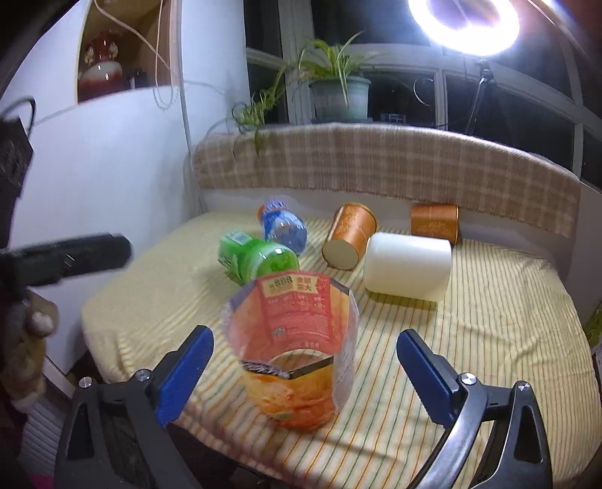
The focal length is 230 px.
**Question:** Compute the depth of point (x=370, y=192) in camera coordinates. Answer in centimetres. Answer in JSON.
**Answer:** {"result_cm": 41.8}

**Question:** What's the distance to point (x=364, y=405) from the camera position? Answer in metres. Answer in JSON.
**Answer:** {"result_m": 0.161}

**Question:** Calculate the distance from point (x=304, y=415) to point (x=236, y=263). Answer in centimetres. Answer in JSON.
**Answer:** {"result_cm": 20.3}

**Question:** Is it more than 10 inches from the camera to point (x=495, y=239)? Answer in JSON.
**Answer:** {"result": true}

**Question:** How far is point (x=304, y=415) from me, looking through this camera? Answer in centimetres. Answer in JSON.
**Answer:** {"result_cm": 12.8}

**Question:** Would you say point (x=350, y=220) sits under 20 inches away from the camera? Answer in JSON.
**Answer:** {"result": true}

